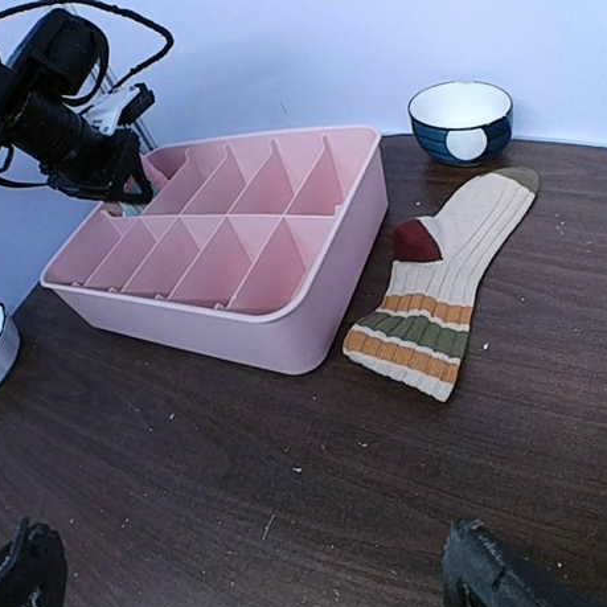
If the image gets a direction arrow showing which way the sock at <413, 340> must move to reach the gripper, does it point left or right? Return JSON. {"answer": "left"}
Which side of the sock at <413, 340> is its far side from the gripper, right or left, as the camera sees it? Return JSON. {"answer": "right"}
